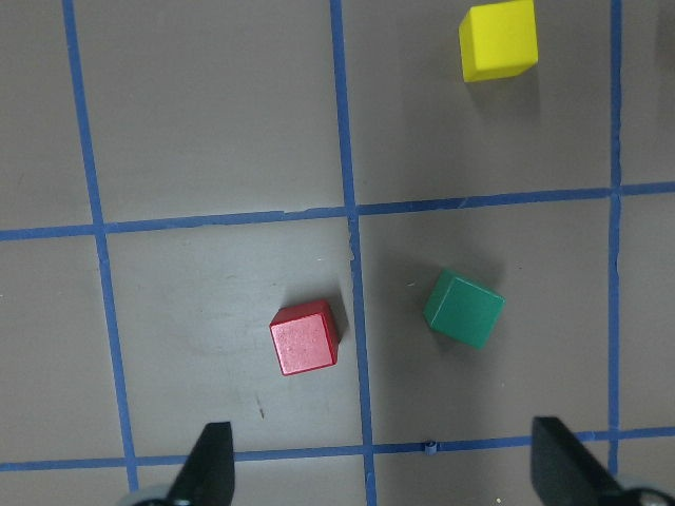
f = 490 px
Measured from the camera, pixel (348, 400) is 504 mm away.
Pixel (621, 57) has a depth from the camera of 424 mm.
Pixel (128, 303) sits 487 mm from the camera.
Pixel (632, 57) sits 423 mm from the camera.
